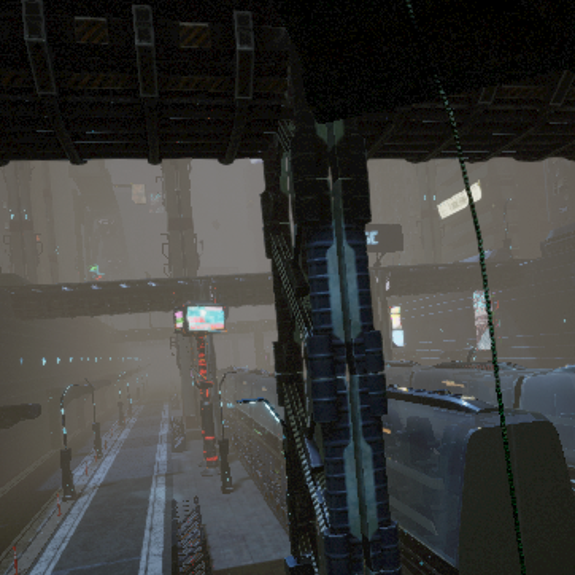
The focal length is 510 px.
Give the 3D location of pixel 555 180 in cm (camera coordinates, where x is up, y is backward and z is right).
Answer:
(1070, -5479, 2766)

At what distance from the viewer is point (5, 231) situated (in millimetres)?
71814

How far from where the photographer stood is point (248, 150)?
9422mm

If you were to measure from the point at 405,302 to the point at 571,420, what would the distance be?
162ft

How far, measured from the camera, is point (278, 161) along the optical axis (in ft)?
31.7

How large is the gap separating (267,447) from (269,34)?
24.3 m

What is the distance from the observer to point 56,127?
7747 millimetres

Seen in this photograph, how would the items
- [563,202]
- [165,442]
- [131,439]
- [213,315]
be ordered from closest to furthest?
[213,315] < [165,442] < [131,439] < [563,202]

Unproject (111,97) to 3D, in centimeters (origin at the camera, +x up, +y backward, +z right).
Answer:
(262, -754, -249)

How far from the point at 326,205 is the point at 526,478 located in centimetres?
662

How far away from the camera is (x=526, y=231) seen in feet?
219

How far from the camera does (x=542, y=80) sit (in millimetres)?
8899

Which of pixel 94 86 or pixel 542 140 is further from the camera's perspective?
pixel 542 140

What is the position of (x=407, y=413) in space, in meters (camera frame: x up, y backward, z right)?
(-6.66, -25.86, 6.21)

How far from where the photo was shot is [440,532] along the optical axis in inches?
502

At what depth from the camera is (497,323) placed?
4663 cm

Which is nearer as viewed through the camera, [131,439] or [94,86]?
[94,86]

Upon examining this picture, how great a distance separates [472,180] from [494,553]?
6657cm

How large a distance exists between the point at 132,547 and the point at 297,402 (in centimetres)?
1156

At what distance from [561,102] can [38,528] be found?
74.4ft

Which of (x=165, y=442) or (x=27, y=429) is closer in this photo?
(x=27, y=429)

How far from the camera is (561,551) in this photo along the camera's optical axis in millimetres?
9533

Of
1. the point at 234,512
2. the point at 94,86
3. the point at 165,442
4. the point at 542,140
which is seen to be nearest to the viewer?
the point at 94,86
